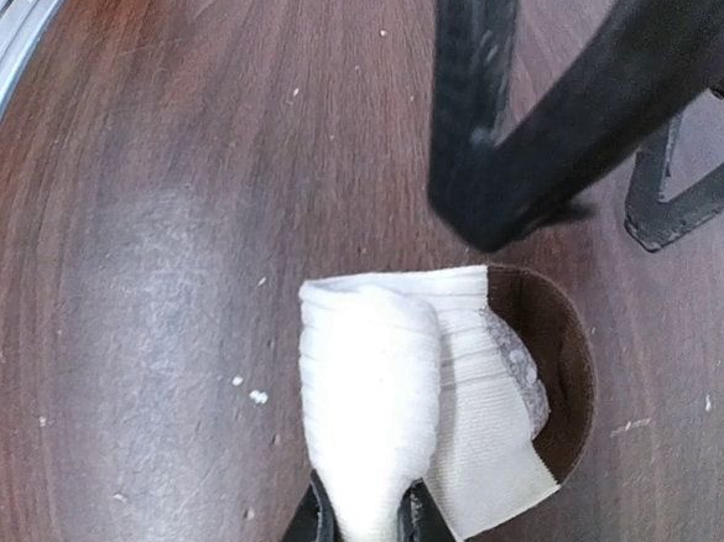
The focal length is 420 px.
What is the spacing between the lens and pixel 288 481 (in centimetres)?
9.9

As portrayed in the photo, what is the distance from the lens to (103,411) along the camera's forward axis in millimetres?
99

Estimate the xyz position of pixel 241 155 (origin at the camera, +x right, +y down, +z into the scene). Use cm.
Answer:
(-3.8, -3.7, 12.7)

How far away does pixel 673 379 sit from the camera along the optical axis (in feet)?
0.387

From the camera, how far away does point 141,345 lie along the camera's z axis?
0.106 meters

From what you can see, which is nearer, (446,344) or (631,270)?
(446,344)

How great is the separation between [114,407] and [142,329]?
0.079 ft

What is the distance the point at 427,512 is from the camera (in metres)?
0.069

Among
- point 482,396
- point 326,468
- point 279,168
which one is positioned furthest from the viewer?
point 279,168

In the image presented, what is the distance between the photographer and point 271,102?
0.135 meters

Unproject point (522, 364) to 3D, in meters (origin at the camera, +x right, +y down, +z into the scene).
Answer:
(0.043, 0.025, 0.105)

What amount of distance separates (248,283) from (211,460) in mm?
50

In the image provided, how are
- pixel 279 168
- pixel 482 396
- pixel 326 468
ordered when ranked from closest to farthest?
pixel 326 468 < pixel 482 396 < pixel 279 168

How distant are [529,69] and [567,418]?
0.448 ft

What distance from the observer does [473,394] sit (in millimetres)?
100

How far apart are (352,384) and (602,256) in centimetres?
10.2

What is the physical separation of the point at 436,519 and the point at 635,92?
7.2cm

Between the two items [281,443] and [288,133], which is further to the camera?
[288,133]

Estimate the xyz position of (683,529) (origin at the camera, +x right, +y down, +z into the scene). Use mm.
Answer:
(116, 94, 100)

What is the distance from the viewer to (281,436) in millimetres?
103

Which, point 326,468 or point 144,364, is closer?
point 326,468

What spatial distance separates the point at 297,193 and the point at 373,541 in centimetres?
9.6

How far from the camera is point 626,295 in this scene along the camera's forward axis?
126mm
